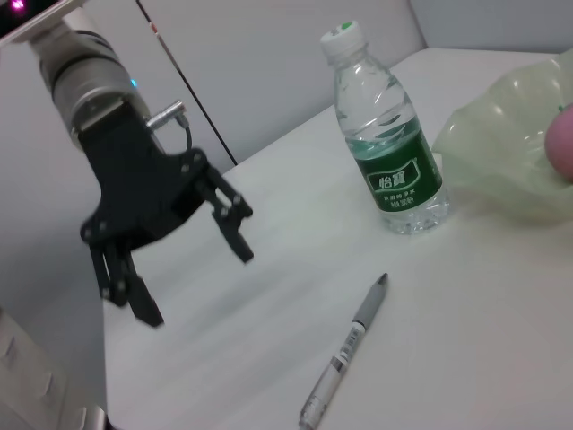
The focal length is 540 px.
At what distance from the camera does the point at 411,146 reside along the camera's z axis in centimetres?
42.1

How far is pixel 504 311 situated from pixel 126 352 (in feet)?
1.17

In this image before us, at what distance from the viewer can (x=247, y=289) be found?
520 mm

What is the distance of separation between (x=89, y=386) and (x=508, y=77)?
2.501ft

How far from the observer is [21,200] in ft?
2.50

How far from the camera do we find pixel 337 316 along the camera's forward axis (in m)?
0.42

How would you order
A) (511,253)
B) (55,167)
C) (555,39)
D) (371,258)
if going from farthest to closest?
1. (55,167)
2. (555,39)
3. (371,258)
4. (511,253)

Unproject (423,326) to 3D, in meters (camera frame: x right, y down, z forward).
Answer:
(0.093, 0.076, 0.369)

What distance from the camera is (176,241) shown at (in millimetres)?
705

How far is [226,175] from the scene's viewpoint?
82.4 centimetres

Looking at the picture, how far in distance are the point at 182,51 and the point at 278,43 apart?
0.14 metres

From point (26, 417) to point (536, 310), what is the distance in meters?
1.45

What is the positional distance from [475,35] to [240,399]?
0.59 metres

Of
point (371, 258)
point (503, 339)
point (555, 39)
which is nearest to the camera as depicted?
point (503, 339)

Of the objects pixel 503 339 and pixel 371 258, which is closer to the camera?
pixel 503 339

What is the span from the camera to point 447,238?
1.433 feet

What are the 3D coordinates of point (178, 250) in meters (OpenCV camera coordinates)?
(-0.134, 0.045, 0.676)

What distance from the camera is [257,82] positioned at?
832mm

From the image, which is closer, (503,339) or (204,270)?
(503,339)

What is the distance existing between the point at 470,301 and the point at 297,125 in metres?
0.56

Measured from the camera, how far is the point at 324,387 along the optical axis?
1.175 feet

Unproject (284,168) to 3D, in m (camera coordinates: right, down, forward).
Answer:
(-0.002, -0.063, 0.735)
